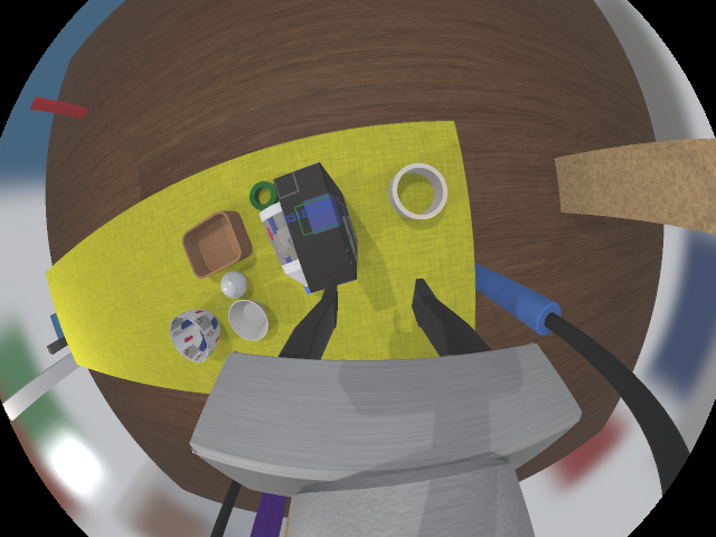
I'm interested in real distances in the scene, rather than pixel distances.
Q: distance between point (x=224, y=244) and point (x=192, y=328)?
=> 23 centimetres.
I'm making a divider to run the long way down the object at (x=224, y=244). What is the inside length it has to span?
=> 11 centimetres.
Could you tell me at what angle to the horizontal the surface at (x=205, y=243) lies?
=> 1°.
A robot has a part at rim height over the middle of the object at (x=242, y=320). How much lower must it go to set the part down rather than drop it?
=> 3 centimetres.
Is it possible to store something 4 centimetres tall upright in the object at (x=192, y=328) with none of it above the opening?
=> Yes.
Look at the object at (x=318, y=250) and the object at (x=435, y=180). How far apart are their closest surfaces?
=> 7 centimetres.
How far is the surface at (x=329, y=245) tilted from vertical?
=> 90°.
